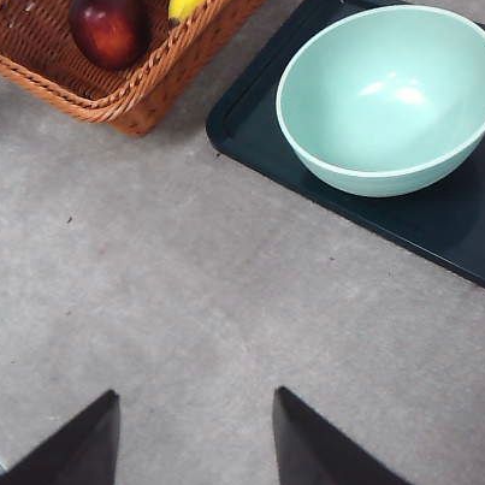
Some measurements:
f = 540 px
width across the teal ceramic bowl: 0.119 meters
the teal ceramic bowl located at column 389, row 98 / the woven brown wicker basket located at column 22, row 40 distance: 0.316 meters
